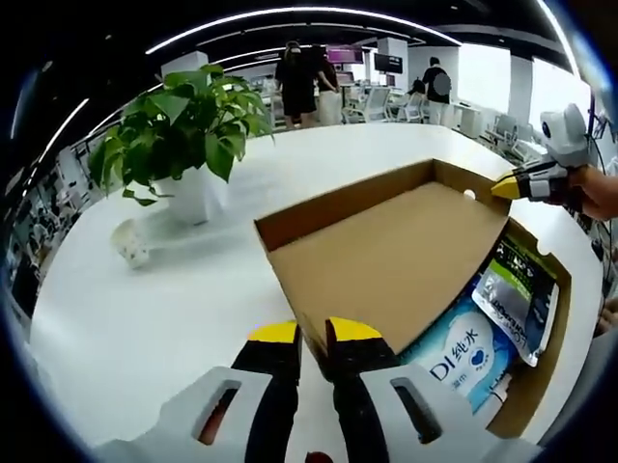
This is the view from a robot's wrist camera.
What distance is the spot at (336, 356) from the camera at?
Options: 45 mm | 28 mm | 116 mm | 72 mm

72 mm

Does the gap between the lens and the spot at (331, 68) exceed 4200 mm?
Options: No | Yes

No

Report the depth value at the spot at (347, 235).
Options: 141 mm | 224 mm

224 mm

